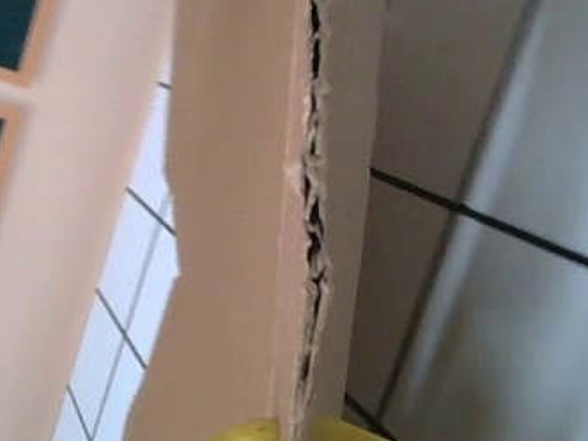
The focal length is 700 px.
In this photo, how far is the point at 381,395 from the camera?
302 millimetres

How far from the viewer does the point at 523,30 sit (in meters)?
0.28

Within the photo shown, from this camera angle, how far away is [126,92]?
0.65 m

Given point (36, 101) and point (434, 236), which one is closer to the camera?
point (434, 236)

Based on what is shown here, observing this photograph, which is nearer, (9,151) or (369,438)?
(369,438)

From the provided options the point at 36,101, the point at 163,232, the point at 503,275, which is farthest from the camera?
the point at 36,101

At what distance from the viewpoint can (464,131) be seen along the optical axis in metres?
0.29

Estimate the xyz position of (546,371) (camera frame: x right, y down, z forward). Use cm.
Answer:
(8.4, 5.0, 23.7)

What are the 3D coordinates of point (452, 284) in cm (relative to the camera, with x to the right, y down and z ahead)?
(6.2, 2.5, 28.0)

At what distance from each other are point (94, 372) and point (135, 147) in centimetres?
20.5

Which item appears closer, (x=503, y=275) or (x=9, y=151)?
(x=503, y=275)

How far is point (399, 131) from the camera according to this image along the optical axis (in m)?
0.33

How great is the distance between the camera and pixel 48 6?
596 millimetres

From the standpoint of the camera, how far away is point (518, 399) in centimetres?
24.3

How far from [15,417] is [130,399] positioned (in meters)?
0.23

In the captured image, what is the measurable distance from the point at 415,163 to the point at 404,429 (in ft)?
0.37

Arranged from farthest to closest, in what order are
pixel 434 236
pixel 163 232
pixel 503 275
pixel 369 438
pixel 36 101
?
pixel 36 101 → pixel 163 232 → pixel 434 236 → pixel 503 275 → pixel 369 438

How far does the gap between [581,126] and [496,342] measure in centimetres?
8.2

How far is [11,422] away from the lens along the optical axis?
69.3 cm

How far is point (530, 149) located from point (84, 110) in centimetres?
47.4

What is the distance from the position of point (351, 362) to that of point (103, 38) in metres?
0.43

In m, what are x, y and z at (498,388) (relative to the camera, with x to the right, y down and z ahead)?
(0.072, 0.059, 0.251)

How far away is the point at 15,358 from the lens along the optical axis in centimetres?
67.6
